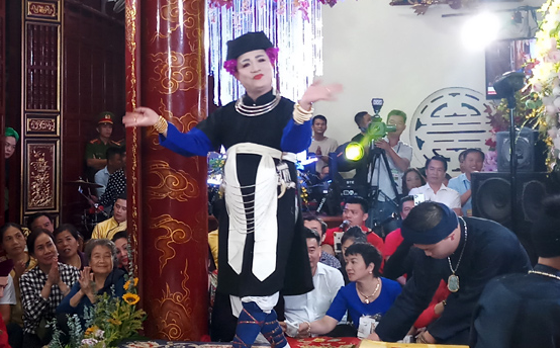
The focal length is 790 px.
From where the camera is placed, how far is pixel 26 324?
4.39 m

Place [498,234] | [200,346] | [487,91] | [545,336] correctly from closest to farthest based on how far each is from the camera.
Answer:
1. [545,336]
2. [498,234]
3. [200,346]
4. [487,91]

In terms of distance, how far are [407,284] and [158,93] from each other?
172 cm

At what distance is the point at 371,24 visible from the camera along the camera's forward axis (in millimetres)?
9523

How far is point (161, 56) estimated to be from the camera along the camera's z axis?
423cm

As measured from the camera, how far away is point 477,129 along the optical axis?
9.32 m

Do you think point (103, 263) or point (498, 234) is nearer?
point (498, 234)

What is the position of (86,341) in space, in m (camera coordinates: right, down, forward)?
(-0.91, 0.79, 3.70)

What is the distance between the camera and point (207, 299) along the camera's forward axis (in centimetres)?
428

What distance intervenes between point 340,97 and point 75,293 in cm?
575

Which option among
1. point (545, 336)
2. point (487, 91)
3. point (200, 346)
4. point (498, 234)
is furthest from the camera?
point (487, 91)

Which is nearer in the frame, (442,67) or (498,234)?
(498,234)

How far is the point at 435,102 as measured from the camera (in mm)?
9408

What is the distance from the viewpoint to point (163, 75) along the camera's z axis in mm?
4215

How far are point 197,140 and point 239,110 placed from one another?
0.25 metres

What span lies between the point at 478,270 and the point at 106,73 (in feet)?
21.2

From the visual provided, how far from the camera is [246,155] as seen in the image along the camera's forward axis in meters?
3.57

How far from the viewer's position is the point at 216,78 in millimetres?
6846

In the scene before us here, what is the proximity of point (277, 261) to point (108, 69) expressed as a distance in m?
6.00

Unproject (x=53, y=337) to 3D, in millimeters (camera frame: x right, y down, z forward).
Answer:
(-1155, 831, 3988)

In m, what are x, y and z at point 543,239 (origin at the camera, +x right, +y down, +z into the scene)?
(0.75, 0.18, 2.25)

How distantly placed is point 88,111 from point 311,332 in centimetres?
498

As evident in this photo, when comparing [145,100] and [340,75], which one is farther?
[340,75]
